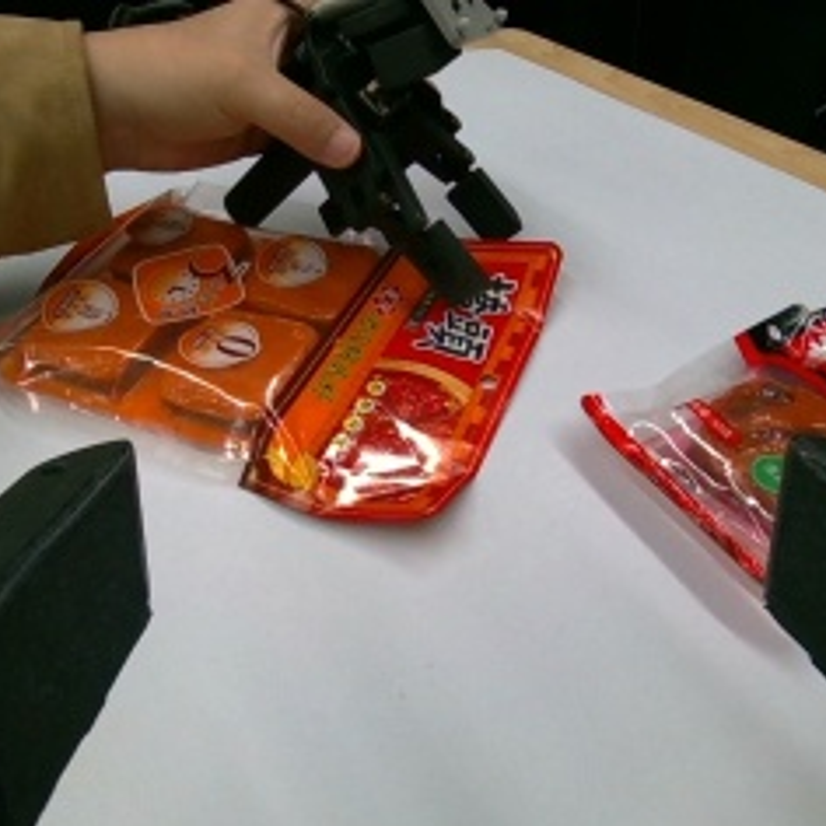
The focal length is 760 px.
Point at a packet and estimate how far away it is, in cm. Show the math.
Location: (271, 344)
Edge pixels: (2, 322), (512, 390)
Apparent size = sqrt((512 - 2)^2 + (390 - 322)^2) = 515 px
True size: about 24.7 cm
Depth = focal length * true size / apparent size = 760 * 24.7 / 515 = 36.5 cm
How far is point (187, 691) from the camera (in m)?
0.249
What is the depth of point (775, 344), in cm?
33.0
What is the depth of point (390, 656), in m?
0.253
